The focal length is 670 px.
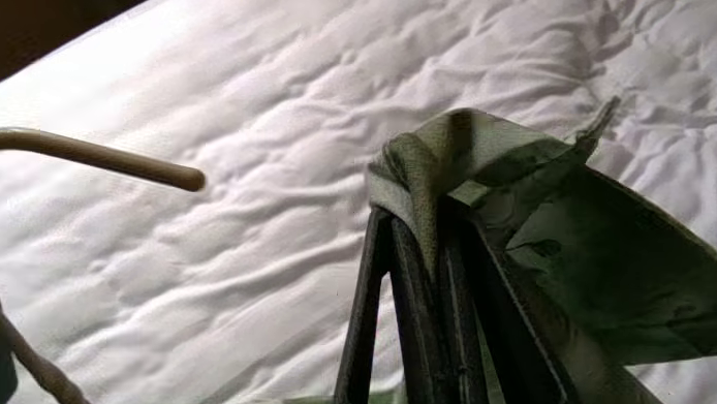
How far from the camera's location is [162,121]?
70.9 centimetres

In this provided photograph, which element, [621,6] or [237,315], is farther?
[621,6]

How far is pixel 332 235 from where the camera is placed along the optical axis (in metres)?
0.605

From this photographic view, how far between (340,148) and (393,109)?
70mm

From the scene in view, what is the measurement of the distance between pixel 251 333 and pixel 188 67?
342mm

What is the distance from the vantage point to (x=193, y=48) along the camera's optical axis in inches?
30.33

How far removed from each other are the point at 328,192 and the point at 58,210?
0.267m

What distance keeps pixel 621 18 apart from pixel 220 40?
445mm

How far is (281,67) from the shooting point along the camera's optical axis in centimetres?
73.7

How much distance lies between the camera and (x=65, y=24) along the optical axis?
1.697 m

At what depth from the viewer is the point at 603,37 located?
70.5cm

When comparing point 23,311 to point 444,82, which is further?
point 444,82

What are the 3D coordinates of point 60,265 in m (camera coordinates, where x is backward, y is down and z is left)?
(-0.619, 0.059, 0.277)

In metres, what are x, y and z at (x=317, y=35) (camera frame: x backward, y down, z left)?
(-0.758, -0.186, 0.046)

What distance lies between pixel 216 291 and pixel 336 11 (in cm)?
36.9

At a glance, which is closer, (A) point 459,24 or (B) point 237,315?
(B) point 237,315

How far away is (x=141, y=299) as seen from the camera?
0.590m

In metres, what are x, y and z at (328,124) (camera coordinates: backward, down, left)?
(-0.680, -0.078, 0.031)

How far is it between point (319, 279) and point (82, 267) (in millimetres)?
225

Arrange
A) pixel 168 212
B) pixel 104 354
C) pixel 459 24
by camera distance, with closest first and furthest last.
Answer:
pixel 104 354 < pixel 168 212 < pixel 459 24

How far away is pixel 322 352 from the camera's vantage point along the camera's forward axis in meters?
0.538

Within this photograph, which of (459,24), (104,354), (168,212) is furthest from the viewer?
(459,24)

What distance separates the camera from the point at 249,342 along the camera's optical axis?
54.8 cm
